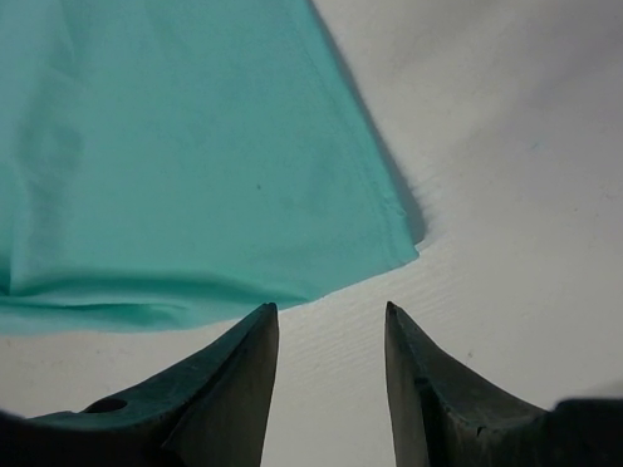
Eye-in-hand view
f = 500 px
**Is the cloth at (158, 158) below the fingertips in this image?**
No.

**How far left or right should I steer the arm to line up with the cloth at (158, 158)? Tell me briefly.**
Maybe 97 mm to the left.

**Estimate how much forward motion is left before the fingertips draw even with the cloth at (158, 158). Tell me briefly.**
Estimated 128 mm.

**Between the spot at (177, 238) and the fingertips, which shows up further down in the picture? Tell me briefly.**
In the picture, the fingertips appear further down.

